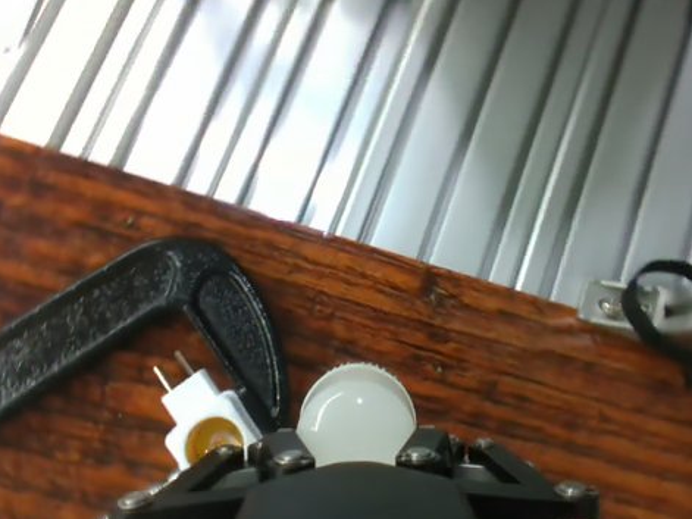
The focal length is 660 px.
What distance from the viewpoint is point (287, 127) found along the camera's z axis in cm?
42.9

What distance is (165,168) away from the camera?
418mm

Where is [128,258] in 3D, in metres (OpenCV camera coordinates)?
(-0.127, -0.001, 0.393)

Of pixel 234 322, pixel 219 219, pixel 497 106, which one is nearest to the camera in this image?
pixel 234 322

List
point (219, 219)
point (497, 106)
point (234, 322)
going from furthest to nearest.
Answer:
point (497, 106) → point (219, 219) → point (234, 322)

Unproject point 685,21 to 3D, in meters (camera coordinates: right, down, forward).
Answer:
(0.239, -0.167, 0.460)

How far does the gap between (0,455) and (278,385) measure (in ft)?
0.523

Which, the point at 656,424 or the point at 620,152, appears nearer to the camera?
the point at 656,424

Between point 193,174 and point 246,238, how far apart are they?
0.175 ft

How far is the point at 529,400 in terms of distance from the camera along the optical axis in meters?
0.403

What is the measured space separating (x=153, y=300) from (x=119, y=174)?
8.6 centimetres

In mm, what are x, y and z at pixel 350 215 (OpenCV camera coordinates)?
(3, -28, 420)

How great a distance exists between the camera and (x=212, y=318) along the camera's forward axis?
386mm

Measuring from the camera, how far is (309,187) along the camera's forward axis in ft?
1.384

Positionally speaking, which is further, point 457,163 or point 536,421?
point 457,163

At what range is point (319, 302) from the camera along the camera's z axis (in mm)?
407

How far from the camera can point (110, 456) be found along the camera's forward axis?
0.384 metres

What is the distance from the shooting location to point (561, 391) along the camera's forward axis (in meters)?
0.406

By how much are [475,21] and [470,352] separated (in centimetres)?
22.4

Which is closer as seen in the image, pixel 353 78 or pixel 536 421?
pixel 536 421

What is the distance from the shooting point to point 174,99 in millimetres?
428

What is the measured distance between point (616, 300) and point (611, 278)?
21 millimetres

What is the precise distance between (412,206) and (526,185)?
7.8cm
